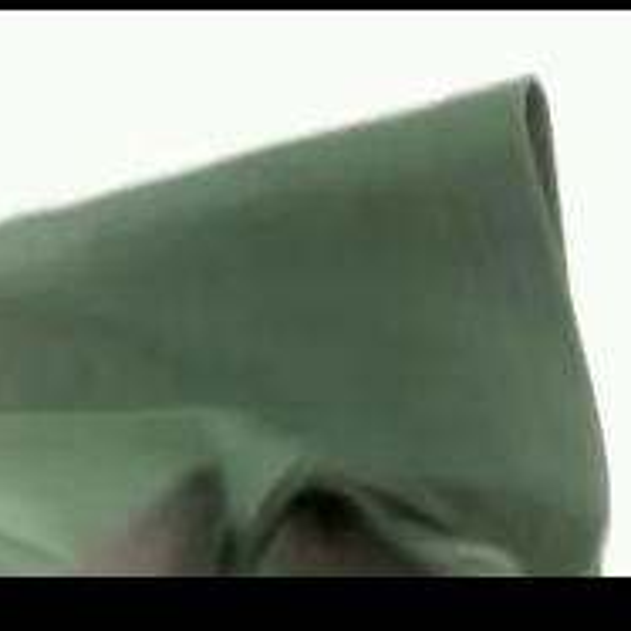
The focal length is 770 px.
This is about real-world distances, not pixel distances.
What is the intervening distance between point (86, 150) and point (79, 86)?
2.2 centimetres

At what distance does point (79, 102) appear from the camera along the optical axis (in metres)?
0.274

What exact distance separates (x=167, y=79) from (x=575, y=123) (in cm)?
12.9

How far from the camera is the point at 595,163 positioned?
18.7 cm

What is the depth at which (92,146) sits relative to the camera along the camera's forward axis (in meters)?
0.275

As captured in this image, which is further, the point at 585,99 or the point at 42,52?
the point at 42,52

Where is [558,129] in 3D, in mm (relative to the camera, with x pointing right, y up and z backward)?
(57, 44, -190)

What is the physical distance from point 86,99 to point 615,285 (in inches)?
7.31

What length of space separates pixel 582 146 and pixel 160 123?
13.4 centimetres

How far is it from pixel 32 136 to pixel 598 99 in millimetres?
204

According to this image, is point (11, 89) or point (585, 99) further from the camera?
point (11, 89)

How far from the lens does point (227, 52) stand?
0.235m

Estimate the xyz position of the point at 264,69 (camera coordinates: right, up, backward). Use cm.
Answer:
(-1.5, 7.2, -22.9)

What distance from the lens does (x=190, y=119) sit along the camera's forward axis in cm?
24.8

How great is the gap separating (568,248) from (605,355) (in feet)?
0.093

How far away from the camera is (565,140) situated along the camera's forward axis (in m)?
0.189

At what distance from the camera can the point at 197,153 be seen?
250 mm

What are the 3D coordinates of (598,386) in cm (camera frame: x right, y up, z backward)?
(6.9, -1.7, -19.6)

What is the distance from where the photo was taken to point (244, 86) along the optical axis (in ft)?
0.768

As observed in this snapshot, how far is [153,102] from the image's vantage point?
255mm
